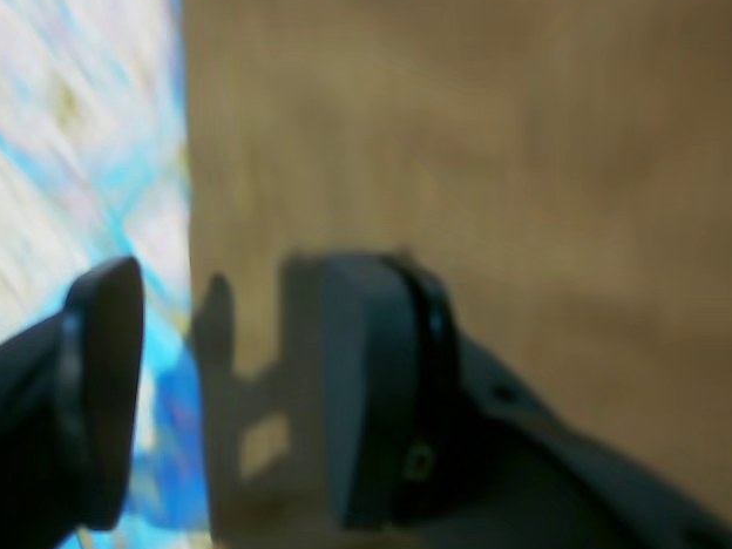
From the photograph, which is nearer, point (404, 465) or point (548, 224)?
point (404, 465)

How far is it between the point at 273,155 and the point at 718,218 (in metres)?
0.124

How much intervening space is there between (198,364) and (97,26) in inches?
4.50

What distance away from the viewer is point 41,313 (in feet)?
0.695

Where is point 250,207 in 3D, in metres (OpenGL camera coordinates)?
(-0.037, 0.021, -0.202)

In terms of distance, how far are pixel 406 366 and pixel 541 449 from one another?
0.77 inches

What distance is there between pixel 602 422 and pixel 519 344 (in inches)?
1.31

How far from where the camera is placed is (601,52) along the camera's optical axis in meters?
0.191

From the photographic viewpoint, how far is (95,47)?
0.201m

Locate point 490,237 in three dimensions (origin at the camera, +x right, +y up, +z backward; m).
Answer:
(0.035, 0.010, -0.197)

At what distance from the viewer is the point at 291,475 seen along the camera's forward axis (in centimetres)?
20.7

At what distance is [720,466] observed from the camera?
0.646 feet

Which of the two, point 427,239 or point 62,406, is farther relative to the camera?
point 427,239

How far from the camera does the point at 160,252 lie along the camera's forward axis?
0.206 m

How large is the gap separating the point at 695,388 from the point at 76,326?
0.174 m

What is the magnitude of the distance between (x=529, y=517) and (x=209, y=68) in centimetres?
16.7

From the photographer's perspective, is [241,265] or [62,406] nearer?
[62,406]

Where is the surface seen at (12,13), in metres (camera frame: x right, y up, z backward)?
(-0.117, 0.087, -0.203)

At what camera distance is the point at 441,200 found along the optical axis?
0.198 m

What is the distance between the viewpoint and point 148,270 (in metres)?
0.207

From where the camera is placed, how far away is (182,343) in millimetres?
208
